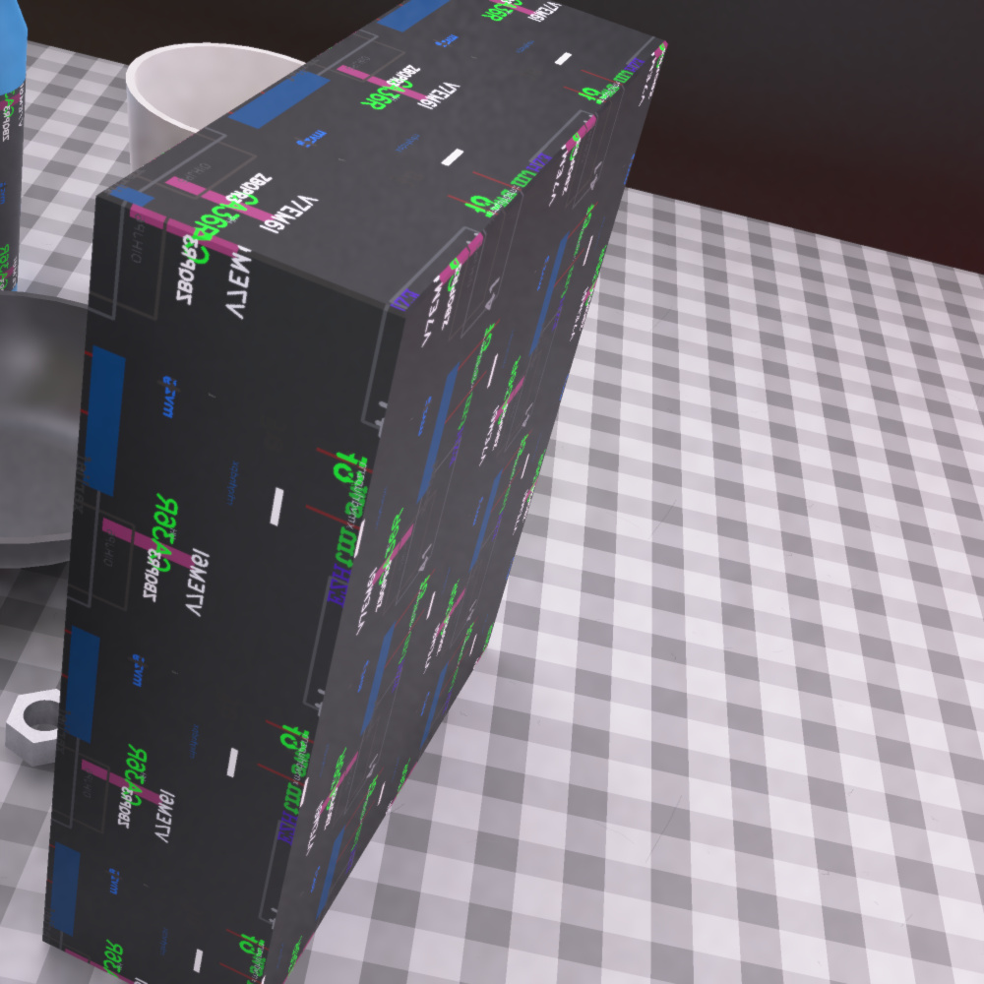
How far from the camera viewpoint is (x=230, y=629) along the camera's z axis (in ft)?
1.025

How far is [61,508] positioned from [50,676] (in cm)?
7.7

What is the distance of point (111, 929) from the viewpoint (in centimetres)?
38.2

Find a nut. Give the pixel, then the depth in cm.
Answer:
(29,716), 44.8 cm

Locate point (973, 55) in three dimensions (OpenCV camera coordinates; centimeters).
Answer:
(27.8, -25.2, 88.5)

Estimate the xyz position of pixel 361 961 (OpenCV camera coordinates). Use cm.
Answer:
(-3.5, 12.7, 41.3)

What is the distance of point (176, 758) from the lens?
339mm

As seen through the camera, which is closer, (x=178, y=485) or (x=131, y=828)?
(x=178, y=485)

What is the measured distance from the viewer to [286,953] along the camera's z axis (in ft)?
1.274

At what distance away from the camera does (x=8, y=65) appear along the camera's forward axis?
1.772ft

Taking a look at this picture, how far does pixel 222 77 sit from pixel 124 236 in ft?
1.172

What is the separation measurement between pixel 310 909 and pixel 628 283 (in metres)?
0.430

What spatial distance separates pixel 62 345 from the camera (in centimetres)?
56.5

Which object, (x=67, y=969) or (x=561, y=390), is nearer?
(x=67, y=969)

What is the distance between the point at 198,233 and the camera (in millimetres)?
265

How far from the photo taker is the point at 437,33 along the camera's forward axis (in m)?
0.363

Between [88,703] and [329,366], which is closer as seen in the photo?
[329,366]

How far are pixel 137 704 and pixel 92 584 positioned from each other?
3.1 centimetres
